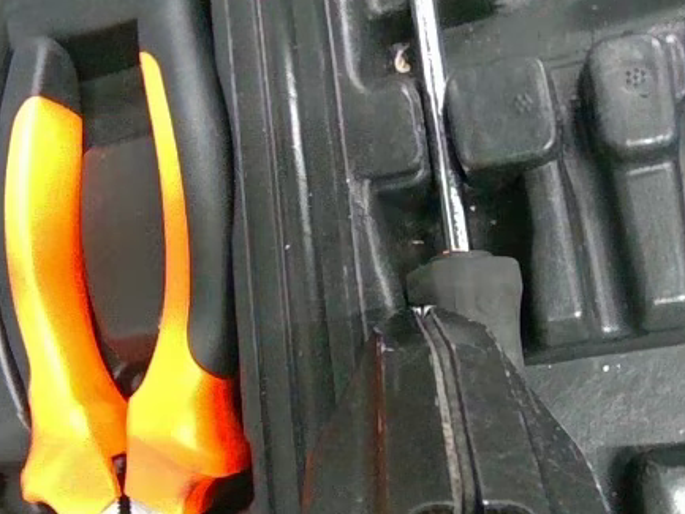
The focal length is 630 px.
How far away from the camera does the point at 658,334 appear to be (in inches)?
3.95

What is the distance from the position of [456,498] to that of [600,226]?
0.064m

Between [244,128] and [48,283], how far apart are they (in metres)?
0.053

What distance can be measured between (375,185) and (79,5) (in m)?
0.098

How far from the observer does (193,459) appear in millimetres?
109

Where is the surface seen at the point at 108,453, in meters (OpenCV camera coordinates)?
(-0.047, 0.039, 0.125)

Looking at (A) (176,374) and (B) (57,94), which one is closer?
(A) (176,374)

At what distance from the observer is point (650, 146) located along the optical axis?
10.3cm

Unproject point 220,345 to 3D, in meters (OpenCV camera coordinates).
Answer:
(-0.023, 0.017, 0.117)

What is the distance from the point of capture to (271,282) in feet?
0.377

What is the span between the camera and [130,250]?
0.402 ft

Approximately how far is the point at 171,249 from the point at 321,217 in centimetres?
3.3

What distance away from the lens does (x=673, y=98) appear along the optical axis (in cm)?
10.5

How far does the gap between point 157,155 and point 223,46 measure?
2.6cm

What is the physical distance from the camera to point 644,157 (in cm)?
10.4

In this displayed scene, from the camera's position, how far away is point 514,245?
0.114m

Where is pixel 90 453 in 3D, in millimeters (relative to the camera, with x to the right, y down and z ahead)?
(-50, 39, 124)

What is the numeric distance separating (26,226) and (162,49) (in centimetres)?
4.7

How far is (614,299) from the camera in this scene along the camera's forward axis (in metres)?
0.104
